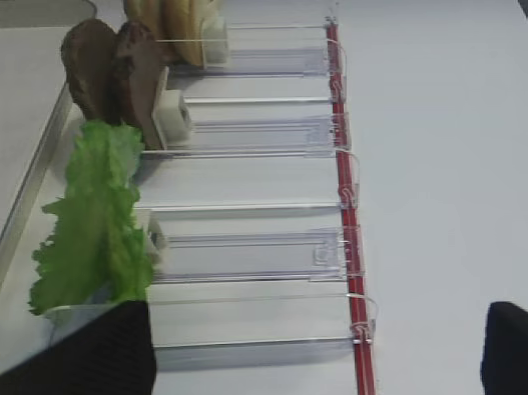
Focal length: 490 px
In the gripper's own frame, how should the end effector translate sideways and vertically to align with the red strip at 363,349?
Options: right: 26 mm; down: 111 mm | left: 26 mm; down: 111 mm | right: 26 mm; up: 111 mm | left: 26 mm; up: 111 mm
right: 26 mm; down: 111 mm
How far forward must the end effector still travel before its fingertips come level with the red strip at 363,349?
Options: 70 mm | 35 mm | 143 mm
143 mm
